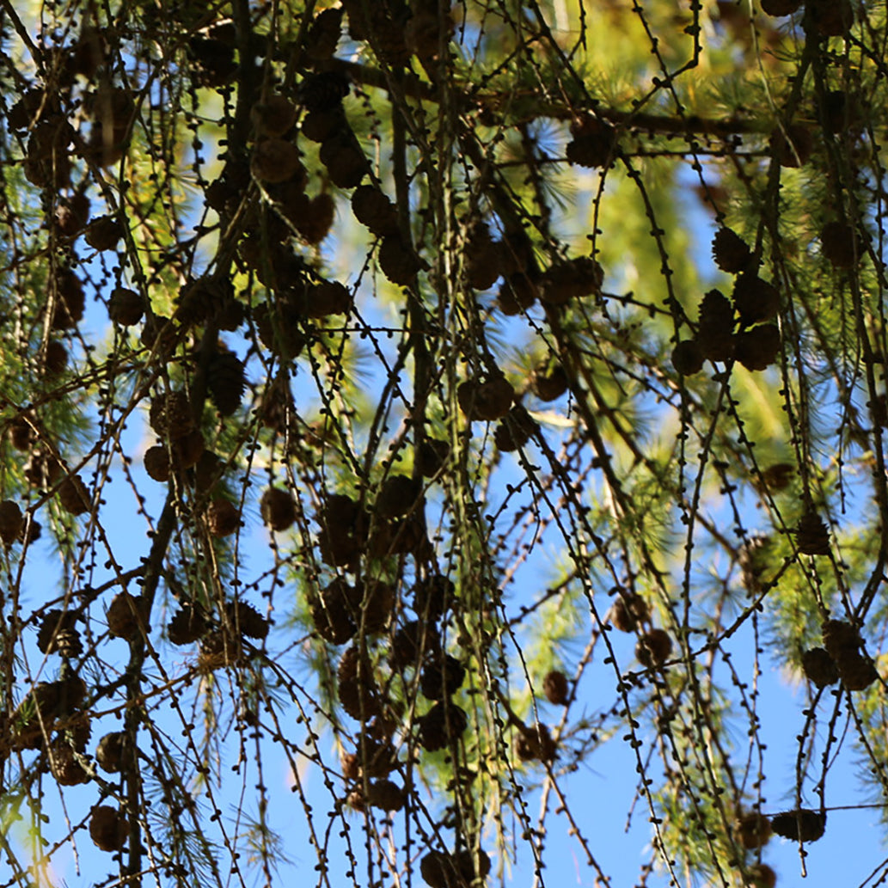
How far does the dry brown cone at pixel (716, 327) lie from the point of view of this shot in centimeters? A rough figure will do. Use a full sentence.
The picture puts the dry brown cone at pixel (716, 327) at a depth of 90cm.
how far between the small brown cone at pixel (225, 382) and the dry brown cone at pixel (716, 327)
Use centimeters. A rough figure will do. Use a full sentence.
The small brown cone at pixel (225, 382) and the dry brown cone at pixel (716, 327) sit about 22cm from each other.
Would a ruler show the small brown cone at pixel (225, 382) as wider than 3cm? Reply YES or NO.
NO.
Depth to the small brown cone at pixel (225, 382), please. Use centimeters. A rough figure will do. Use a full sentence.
The small brown cone at pixel (225, 382) sits 94cm from the camera.
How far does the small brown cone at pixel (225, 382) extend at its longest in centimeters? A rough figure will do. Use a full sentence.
Tip to tip, the small brown cone at pixel (225, 382) measures about 3cm.
